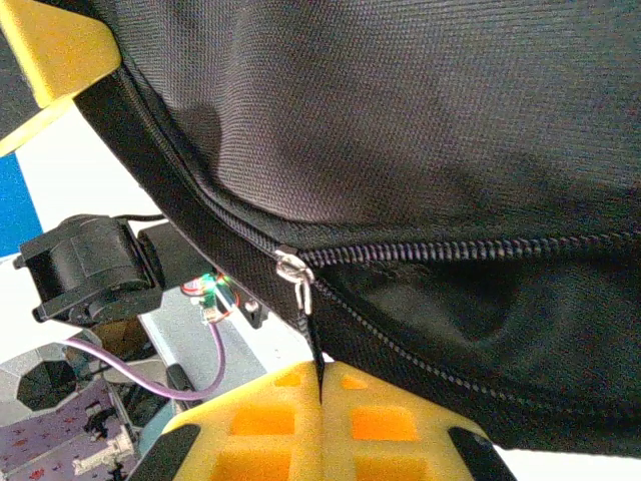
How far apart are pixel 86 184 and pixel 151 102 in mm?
562

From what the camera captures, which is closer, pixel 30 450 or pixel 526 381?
pixel 526 381

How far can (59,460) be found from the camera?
11.019 ft

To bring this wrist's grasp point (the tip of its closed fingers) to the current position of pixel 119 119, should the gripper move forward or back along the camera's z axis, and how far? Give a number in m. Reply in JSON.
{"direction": "forward", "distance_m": 0.055}

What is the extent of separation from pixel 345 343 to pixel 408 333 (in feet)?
0.056

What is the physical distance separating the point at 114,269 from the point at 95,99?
0.190 metres

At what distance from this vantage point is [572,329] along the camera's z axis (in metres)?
0.097

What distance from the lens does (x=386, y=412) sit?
71 millimetres

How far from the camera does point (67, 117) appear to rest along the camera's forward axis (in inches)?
21.23

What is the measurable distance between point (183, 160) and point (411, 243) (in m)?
0.085

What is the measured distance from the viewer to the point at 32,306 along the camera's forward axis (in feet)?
0.948

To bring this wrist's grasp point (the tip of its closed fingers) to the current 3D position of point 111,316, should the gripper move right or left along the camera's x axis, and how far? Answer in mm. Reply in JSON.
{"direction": "left", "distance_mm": 170}

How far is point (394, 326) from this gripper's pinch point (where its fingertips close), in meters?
0.025

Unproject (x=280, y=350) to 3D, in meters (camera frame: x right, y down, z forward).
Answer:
(-0.033, 0.102, 0.362)

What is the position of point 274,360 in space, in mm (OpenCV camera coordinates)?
(-41, 117, 379)

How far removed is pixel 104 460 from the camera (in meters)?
2.755

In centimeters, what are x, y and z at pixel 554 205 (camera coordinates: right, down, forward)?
(5.9, -0.8, 9.7)

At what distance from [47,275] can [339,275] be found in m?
0.284

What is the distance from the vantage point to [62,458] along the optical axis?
337.0cm

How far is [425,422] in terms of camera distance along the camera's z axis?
65 mm

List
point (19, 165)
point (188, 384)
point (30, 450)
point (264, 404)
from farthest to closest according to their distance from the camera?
point (30, 450)
point (188, 384)
point (19, 165)
point (264, 404)

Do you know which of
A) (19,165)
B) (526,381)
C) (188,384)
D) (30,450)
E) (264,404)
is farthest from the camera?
(30,450)

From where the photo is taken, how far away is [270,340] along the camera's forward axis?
371 mm

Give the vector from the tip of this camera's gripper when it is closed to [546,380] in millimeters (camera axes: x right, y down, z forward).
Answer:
(56, 1, 4)

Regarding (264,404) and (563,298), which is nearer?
(264,404)

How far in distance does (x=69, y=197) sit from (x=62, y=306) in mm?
399
